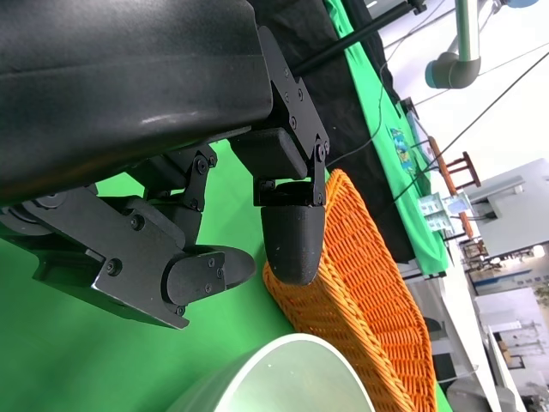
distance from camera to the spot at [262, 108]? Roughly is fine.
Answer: 3 in
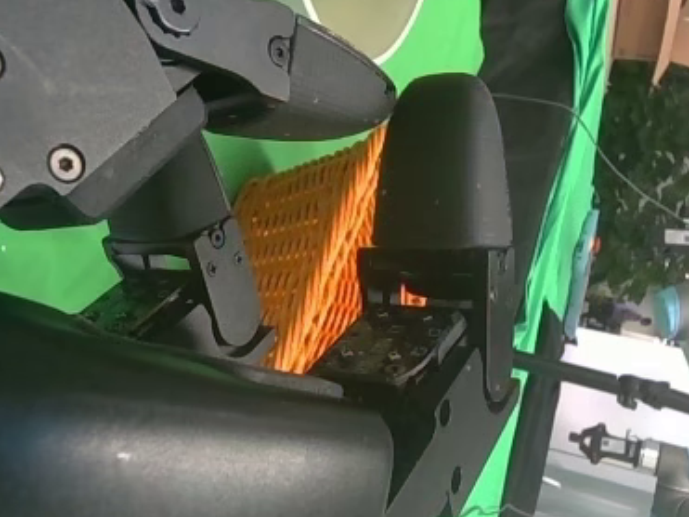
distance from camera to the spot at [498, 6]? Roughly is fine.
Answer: 48 in
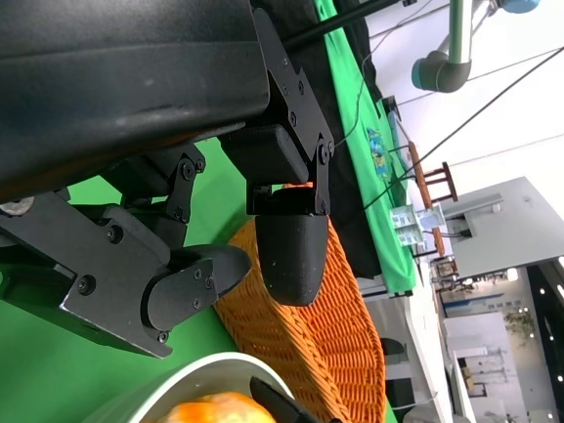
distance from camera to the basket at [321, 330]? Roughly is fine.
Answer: 19 in
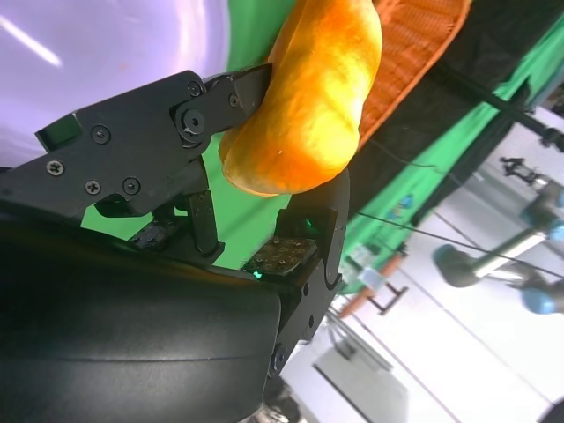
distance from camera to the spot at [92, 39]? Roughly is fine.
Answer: 9 in
